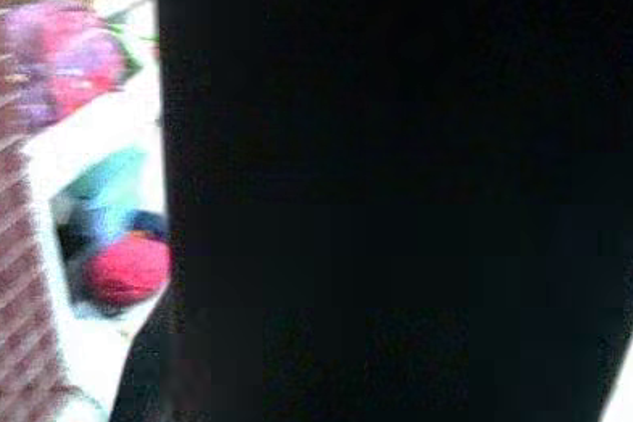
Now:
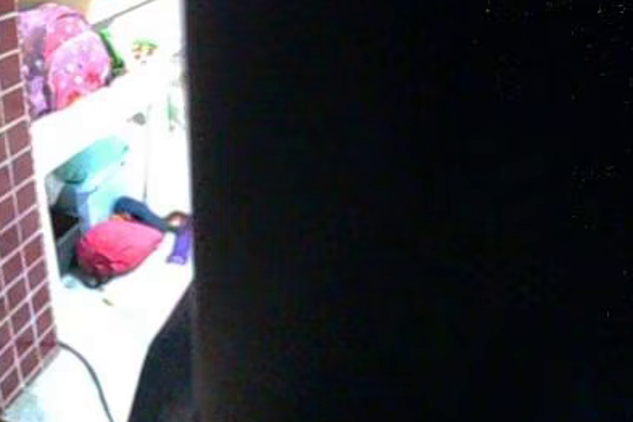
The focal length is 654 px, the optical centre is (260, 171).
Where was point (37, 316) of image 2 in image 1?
[42, 355]
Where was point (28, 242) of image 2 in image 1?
[29, 278]
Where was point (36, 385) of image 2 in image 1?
out of view
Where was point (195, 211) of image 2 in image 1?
on the gripper
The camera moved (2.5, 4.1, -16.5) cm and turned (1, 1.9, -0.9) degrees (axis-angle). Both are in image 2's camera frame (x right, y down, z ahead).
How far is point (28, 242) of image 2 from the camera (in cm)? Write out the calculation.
Same point in image 1: (29, 278)
Lens distortion: small
Corrected for the turn = (29, 278) rotated by (-1, -1.9, 0.9) degrees = (2, 287)
Parallax in y = 287 - 242 = 45 px
Pixels from centre = 287 - 171 = 116 px
Depth = (focal length * move down - pixels from centre * move ahead) / parallax = (654 * 4.1 - 116 * (-16.5)) / 45 = (2681.4 - (-1914)) / 45 = 4595.4 / 45 = 102.1 cm
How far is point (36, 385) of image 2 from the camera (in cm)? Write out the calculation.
Same point in image 1: out of view, so can't triangulate
Depth by eye ~ 109.1 cm
